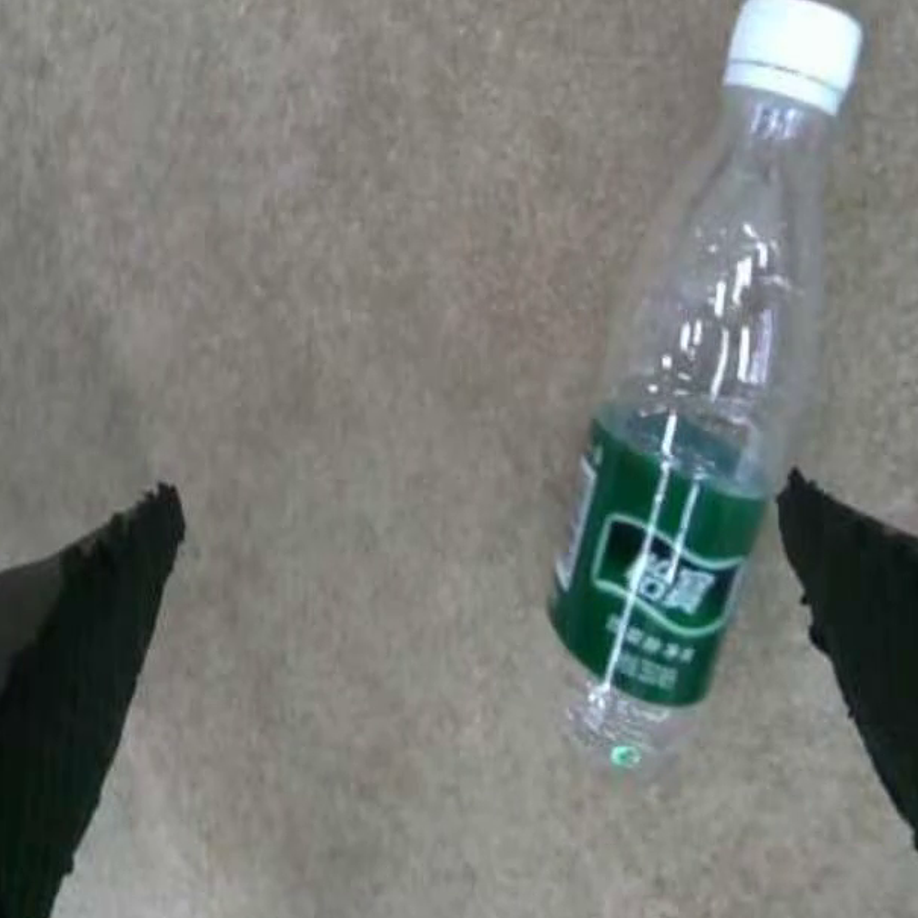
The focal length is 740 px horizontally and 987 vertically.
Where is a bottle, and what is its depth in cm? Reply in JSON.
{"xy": [691, 424], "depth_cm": 22.0}
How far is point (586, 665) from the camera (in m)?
0.238
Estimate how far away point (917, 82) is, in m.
0.219
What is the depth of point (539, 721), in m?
0.330
